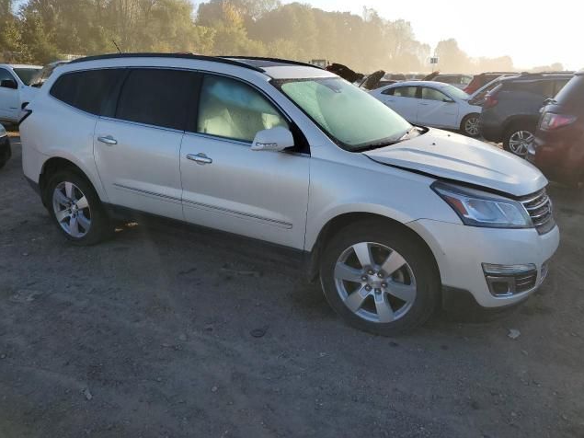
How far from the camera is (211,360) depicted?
9.86 ft

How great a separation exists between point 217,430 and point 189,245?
8.20 ft

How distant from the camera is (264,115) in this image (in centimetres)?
352

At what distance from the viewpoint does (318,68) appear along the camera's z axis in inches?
171

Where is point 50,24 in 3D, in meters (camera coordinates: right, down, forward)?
(-18.65, -15.00, 37.96)

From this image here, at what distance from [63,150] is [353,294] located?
9.58 ft

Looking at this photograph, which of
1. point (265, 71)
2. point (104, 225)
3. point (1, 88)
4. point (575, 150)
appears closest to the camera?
point (265, 71)

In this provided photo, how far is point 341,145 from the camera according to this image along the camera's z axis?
3.29 meters

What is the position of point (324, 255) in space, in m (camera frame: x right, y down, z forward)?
(0.22, 0.25, 3.37)

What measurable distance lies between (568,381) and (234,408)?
6.28 feet

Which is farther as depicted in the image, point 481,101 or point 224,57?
point 481,101

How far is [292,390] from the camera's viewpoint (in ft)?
9.03

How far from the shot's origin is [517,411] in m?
2.60

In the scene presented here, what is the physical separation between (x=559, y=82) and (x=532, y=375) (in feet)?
25.3

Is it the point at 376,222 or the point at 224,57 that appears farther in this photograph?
the point at 224,57

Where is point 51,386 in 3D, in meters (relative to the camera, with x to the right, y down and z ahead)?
(-1.34, 0.94, 2.75)

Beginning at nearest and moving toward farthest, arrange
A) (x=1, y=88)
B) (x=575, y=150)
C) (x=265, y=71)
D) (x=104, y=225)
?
(x=265, y=71)
(x=104, y=225)
(x=575, y=150)
(x=1, y=88)

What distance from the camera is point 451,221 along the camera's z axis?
2.87 metres

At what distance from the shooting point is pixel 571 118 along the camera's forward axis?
5.63 metres

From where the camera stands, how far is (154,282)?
4.03m

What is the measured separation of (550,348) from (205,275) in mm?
2616

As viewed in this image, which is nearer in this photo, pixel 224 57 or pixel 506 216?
pixel 506 216

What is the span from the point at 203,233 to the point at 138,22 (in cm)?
6205
